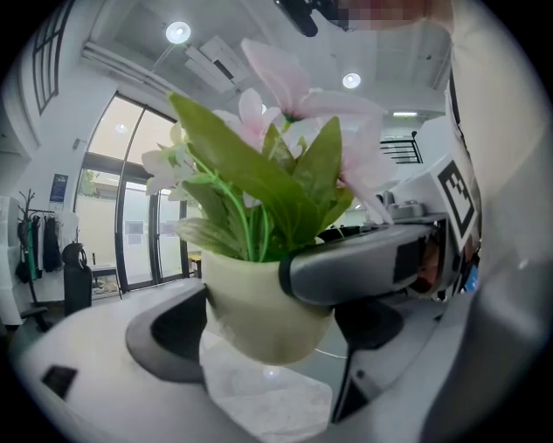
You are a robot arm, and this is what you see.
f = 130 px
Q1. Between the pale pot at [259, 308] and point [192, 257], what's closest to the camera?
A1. The closer one is the pale pot at [259, 308].

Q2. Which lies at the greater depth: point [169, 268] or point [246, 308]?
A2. Looks like point [169, 268].

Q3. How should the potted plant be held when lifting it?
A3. Gently by the pot, keeping it upright.

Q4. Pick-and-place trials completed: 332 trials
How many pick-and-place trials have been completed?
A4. 332 trials have been completed.

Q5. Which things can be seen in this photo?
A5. In view are a potted plant with pale pink flowers, gripper jaws, a black-and-white square marker, a coat stand with clothes, glass doors and ceiling lights.

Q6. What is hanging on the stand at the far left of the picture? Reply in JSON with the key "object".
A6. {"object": "clothes"}

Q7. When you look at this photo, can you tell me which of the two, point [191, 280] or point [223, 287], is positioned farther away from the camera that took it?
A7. Point [191, 280] is further.

